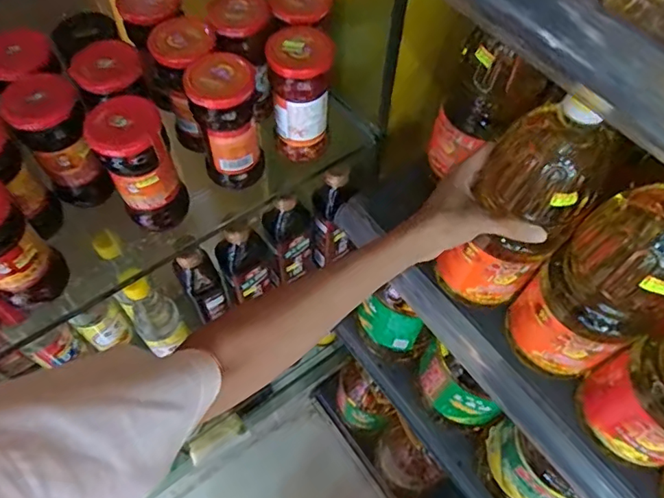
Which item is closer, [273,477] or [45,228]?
[45,228]

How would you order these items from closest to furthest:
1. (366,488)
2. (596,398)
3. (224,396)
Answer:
(224,396) → (596,398) → (366,488)

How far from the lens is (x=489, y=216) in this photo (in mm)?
476

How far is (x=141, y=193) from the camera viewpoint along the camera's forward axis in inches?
19.30

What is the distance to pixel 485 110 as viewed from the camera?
59.6 cm

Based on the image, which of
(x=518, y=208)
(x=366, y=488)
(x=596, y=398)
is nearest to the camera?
(x=518, y=208)

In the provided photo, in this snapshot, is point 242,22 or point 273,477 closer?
point 242,22

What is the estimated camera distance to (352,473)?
1.27 metres

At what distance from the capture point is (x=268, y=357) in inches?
17.03

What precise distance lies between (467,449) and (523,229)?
1.765ft

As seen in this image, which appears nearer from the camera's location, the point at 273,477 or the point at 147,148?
the point at 147,148

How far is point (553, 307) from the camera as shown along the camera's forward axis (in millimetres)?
519

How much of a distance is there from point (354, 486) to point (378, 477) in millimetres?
70

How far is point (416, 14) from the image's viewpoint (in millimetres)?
658

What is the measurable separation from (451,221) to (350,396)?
684mm

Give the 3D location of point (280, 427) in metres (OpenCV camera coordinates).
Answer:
(-0.134, 0.466, 1.362)

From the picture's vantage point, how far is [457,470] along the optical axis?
88.2 centimetres

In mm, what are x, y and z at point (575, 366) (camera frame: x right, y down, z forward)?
(244, 119, 535)

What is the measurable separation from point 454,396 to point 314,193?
356mm

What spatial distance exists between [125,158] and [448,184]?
29.3 cm

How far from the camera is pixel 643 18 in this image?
28.9 centimetres

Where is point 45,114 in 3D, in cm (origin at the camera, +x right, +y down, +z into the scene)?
(-25.3, -11.9, 45.4)

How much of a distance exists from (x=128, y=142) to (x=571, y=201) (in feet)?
1.24
